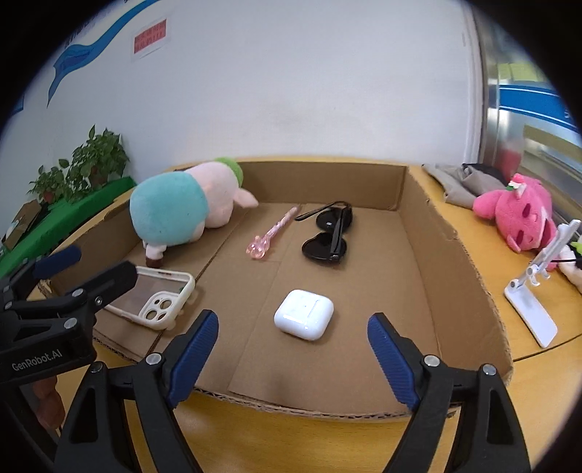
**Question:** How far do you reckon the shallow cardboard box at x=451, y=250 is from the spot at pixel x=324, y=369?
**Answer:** ~14.6 centimetres

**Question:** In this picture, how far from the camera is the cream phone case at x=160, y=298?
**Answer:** ~20.7 centimetres

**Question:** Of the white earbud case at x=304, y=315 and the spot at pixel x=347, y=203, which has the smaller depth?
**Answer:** the white earbud case at x=304, y=315

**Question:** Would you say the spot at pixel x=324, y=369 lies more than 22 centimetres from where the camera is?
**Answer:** no

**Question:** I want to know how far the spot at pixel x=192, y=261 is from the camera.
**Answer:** ~26.6 centimetres

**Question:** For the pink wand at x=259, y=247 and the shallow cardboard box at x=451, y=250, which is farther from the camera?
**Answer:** the pink wand

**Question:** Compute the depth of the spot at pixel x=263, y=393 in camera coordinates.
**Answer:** ~13.8 centimetres

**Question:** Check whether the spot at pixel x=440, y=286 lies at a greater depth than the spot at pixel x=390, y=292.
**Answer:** no

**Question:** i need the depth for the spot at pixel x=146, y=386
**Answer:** ~5.3 centimetres

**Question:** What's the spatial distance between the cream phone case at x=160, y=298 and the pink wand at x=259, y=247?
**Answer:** ~13.1 centimetres

